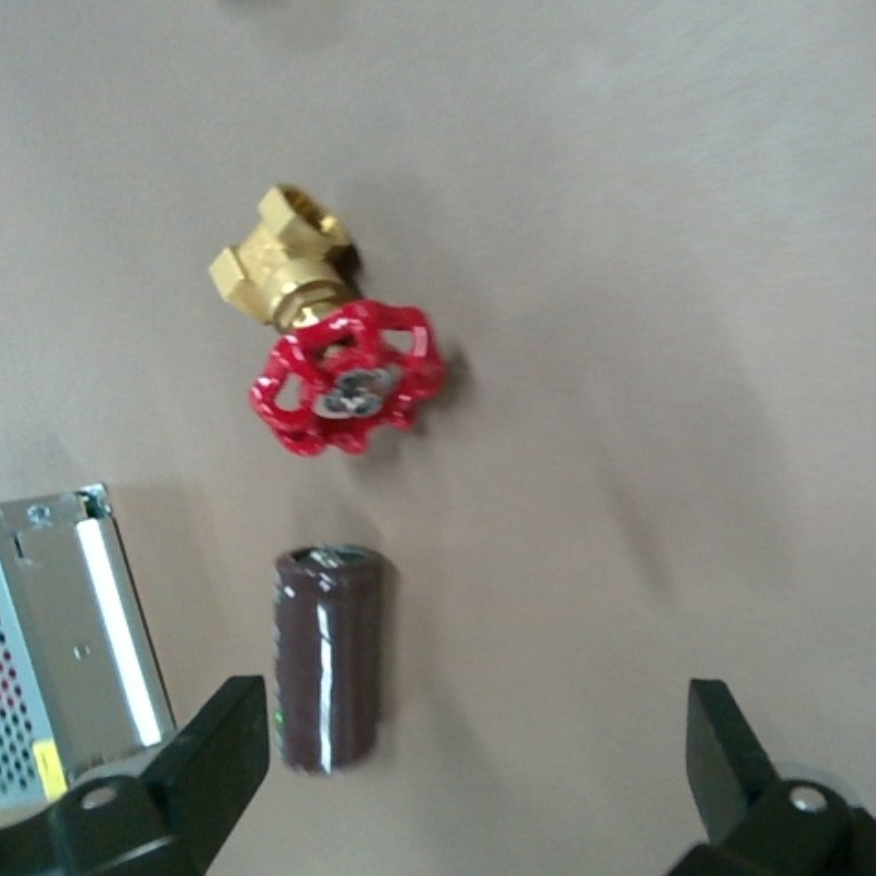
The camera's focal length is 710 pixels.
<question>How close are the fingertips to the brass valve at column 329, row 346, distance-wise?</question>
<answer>9.4 cm.</answer>
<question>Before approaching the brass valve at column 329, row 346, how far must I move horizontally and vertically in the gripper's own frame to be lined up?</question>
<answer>Left 3.6 cm, up 8.6 cm.</answer>
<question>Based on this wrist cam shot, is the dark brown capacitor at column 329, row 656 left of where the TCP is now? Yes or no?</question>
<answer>Yes.</answer>
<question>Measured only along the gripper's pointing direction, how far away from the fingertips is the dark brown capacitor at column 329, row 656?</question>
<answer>4.3 cm.</answer>
